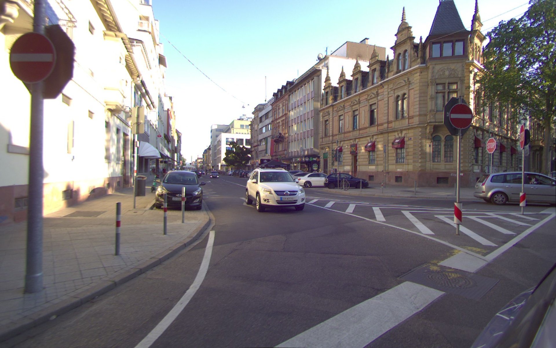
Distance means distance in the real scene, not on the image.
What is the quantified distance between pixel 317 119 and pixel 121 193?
3257 cm

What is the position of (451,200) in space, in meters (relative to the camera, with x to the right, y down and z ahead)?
(9.19, 1.47, 14.94)

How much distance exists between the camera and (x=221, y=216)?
9500 millimetres

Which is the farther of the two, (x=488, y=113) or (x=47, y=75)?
(x=488, y=113)

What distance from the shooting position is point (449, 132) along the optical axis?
2386 centimetres

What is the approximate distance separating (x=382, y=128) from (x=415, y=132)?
4.72 metres

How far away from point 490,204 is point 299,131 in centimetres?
3631

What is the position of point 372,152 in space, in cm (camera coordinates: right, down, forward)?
(1057, -184, 3101)

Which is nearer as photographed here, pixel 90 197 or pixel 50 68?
pixel 50 68

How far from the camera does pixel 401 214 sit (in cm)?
983

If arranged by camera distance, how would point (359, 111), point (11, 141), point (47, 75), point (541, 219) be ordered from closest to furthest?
1. point (47, 75)
2. point (11, 141)
3. point (541, 219)
4. point (359, 111)

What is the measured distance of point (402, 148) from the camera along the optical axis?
26580 millimetres

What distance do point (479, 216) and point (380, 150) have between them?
20999mm

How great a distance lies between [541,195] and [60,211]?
1912 centimetres

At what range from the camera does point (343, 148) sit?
36405mm

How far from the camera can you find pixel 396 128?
2698 centimetres

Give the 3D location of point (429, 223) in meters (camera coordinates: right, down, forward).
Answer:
(4.37, 1.42, 8.10)

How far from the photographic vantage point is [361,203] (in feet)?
43.1

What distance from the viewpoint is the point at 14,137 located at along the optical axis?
23.0 ft

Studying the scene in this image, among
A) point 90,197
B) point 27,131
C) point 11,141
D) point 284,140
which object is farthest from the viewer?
point 284,140

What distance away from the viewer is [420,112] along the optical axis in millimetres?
24445

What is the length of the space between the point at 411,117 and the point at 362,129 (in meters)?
7.48

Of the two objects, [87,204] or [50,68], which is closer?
[50,68]
